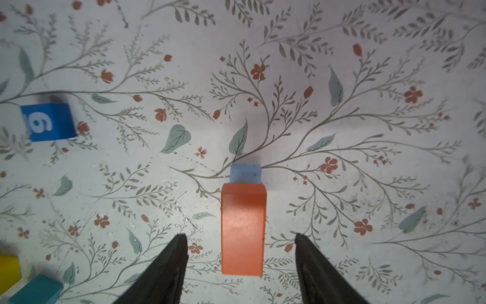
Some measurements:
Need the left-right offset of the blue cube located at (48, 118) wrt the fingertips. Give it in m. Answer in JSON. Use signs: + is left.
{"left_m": 0.17}

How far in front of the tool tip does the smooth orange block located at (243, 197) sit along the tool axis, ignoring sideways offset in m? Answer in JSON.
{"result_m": 0.02}

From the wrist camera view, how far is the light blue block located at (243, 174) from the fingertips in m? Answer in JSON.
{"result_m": 0.07}

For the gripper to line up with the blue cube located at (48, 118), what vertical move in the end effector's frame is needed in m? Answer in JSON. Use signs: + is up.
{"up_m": 0.04}

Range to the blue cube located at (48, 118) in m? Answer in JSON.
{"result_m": 0.15}

